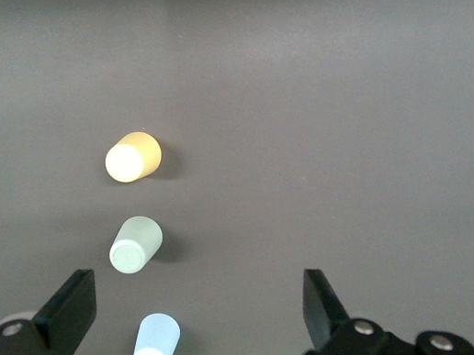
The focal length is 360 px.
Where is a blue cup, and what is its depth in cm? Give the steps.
Position in the image: (156, 345)
Endpoints: (136, 341), (174, 350)
Apparent size = √((174 − 136)² + (350 − 341)²) = 39 px
Physical size ≈ 6.5 cm
Depth = focal length × physical size / apparent size = 360 × 6.5 / 39 = 60.0 cm
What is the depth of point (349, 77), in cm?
56.5
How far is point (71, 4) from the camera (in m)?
0.560
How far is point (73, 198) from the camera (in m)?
0.618
